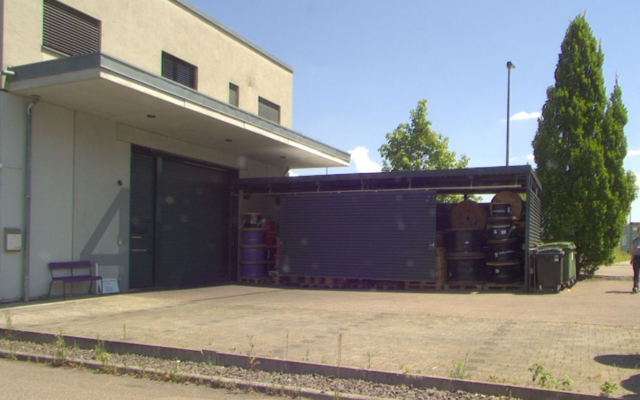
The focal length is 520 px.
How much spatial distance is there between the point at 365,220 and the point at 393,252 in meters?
1.43

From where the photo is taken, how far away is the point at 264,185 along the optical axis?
785 inches

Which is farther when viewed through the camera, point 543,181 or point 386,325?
point 543,181

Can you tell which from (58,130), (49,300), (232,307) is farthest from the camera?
(58,130)

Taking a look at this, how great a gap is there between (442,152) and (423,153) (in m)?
2.03

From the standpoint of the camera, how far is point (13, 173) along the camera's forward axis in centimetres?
1269

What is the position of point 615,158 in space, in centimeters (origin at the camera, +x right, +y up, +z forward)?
(1037, 142, 1762)

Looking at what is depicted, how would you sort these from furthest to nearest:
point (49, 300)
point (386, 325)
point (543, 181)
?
point (543, 181), point (49, 300), point (386, 325)

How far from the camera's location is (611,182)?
1758cm

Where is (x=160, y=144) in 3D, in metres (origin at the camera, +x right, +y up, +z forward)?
(-4.93, 1.64, 16.68)

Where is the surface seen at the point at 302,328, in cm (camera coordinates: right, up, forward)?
(-29, -209, 867)

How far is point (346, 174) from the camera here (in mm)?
17294

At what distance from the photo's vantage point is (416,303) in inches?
481

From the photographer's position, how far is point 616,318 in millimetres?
9291

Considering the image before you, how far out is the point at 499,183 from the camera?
1676 cm

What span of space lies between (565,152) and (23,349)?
17.1 meters

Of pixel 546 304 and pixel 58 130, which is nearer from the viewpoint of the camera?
pixel 546 304

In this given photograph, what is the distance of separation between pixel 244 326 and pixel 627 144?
1554 cm

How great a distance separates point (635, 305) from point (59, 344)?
1142 centimetres

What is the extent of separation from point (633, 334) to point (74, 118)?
13.6 m

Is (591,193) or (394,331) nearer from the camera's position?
(394,331)

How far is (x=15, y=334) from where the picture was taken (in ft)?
26.8

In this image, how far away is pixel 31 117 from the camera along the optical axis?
42.6 ft
